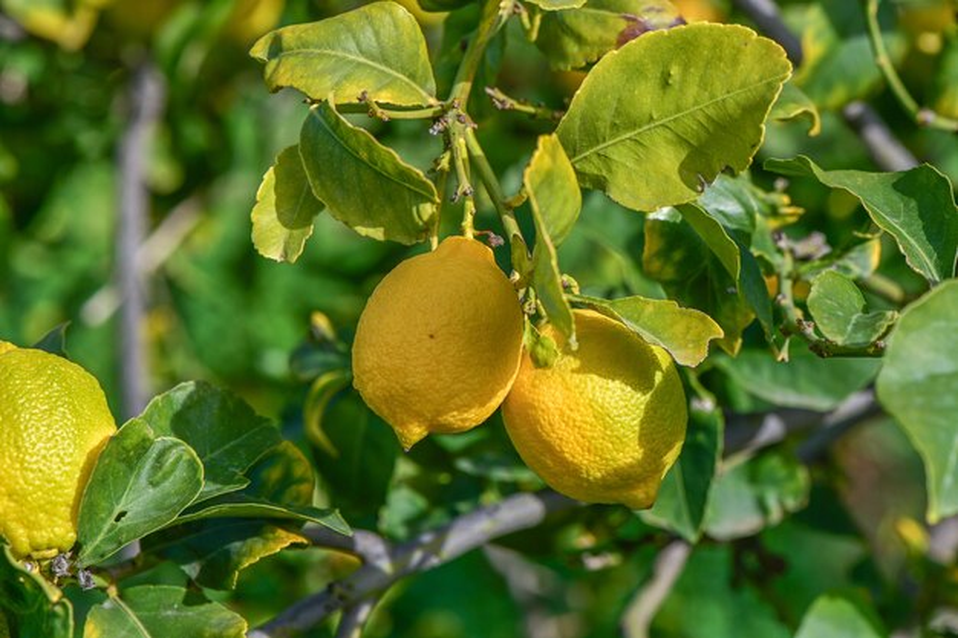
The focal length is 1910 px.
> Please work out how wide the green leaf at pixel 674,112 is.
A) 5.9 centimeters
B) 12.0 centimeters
A
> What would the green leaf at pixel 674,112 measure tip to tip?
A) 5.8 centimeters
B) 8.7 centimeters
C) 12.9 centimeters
B
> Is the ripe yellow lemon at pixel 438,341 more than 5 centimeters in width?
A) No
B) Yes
B
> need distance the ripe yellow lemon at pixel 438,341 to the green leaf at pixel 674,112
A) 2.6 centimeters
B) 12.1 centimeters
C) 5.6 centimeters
B
